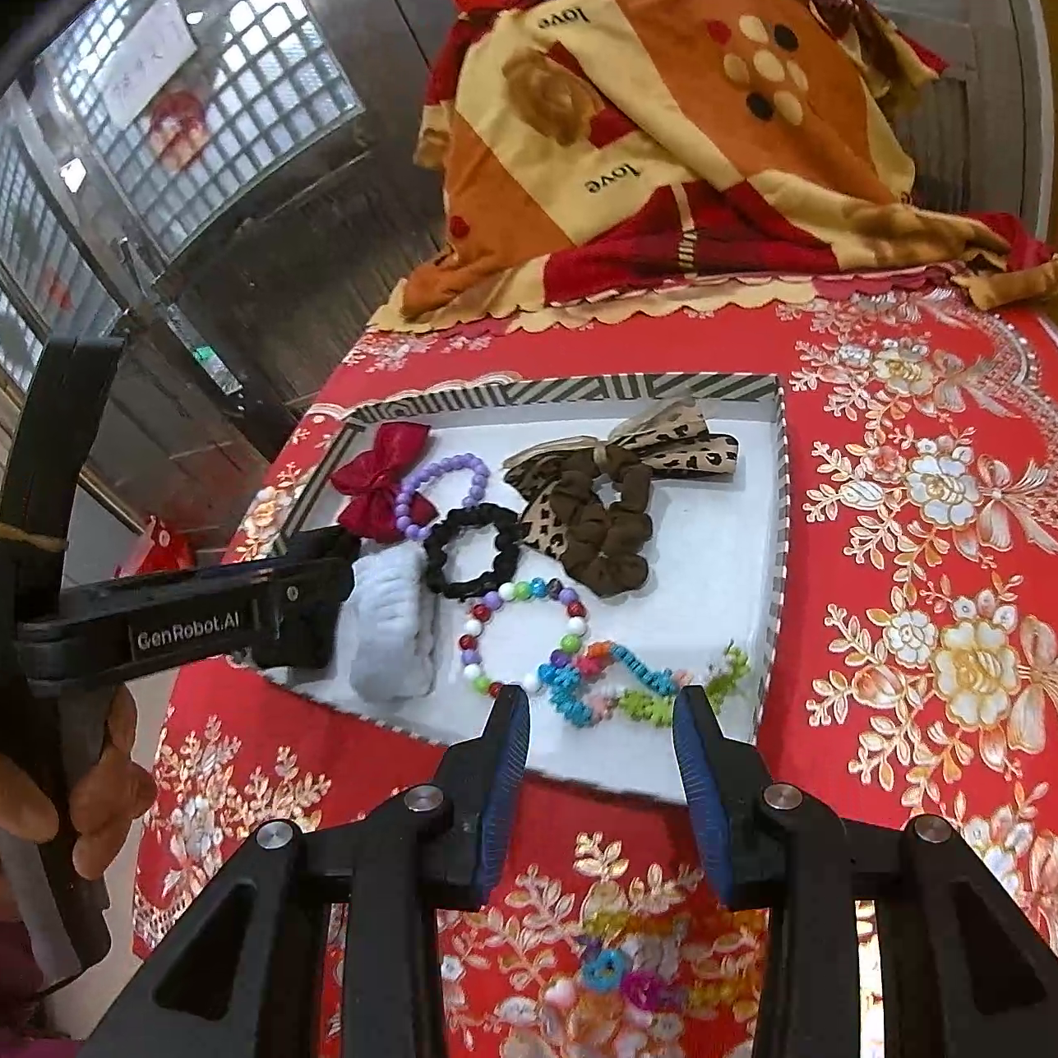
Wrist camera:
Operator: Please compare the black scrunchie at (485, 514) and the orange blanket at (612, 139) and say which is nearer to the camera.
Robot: Measured from the camera, the closer of the black scrunchie at (485, 514) and the orange blanket at (612, 139) is the black scrunchie.
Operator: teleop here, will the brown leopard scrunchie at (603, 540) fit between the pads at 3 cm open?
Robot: No
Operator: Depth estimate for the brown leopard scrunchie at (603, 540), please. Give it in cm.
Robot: The z-distance from the camera to the brown leopard scrunchie at (603, 540) is 25.4 cm.
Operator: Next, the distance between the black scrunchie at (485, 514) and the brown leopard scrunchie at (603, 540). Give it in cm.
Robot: Measured point to point, the black scrunchie at (485, 514) and the brown leopard scrunchie at (603, 540) are 8.3 cm apart.
